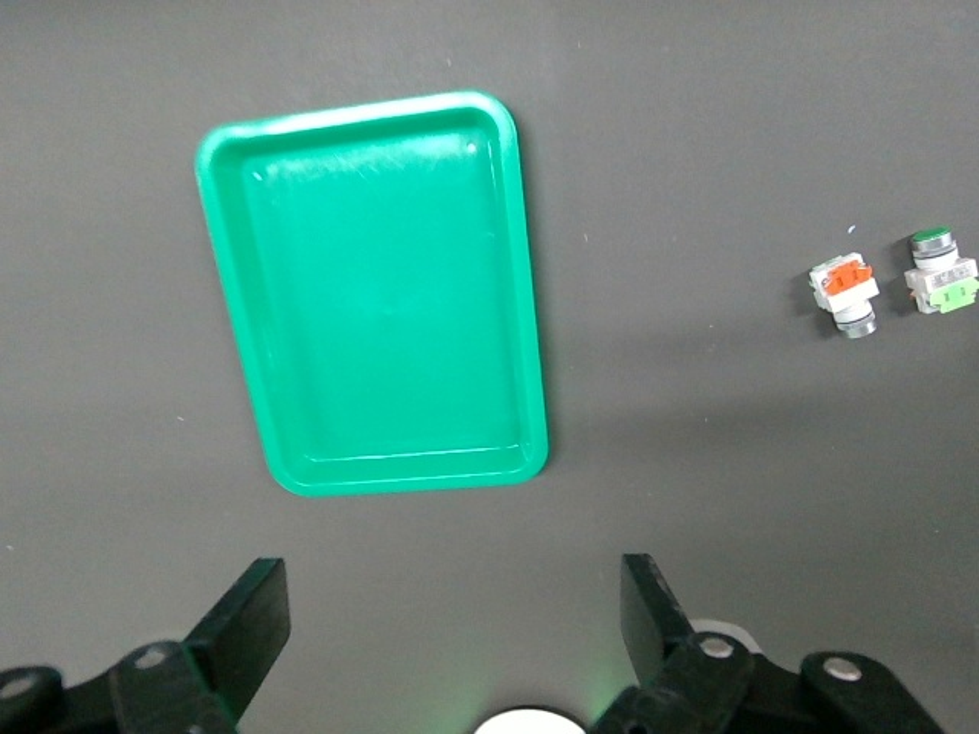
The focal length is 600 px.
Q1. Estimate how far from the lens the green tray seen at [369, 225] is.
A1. About 51.0 centimetres.

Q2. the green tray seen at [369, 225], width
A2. About 26.6 centimetres.

